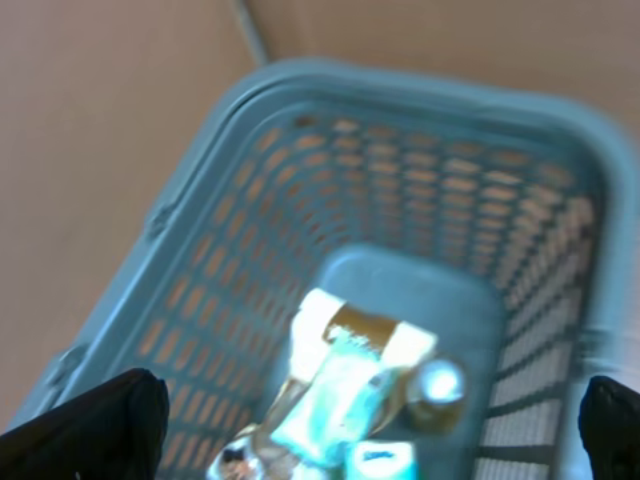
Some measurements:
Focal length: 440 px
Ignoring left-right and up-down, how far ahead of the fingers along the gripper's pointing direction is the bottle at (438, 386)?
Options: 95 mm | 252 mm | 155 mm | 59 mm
155 mm
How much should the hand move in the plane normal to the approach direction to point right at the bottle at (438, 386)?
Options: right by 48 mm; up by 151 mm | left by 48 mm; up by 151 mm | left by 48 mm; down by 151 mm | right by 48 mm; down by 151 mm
right by 48 mm; down by 151 mm
